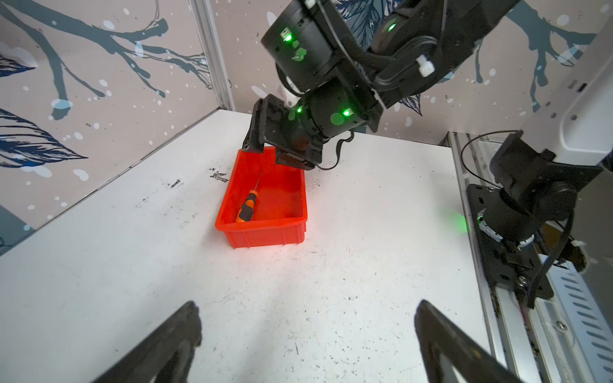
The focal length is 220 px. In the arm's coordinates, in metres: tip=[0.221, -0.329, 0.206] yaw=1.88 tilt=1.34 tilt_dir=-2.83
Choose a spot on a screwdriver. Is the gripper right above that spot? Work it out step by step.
Screwdriver: pixel (245, 213)
Going straight down, the gripper lands: below the image
Error right in the image ≈ -0.100 m
Error up in the image ≈ 0.212 m
Image right, in the arm's axes = (cos(yaw), sin(yaw)) = (cos(1.88), sin(1.88)) = (-0.304, 0.953)
Image up, in the arm's axes = (-sin(yaw), cos(yaw)) = (-0.953, -0.304)
Move = error right · image right + error up · image up = -0.100 · (-0.304, 0.953) + 0.212 · (-0.953, -0.304) = (-0.172, -0.160) m
Target = tip + move = (0.221, -0.329) + (-0.172, -0.160) = (0.049, -0.489) m
Length of the move = √((-0.172)² + (-0.160)²) = 0.235 m
Lined up (within 0.02 m)? 0.235 ≥ 0.02, so no
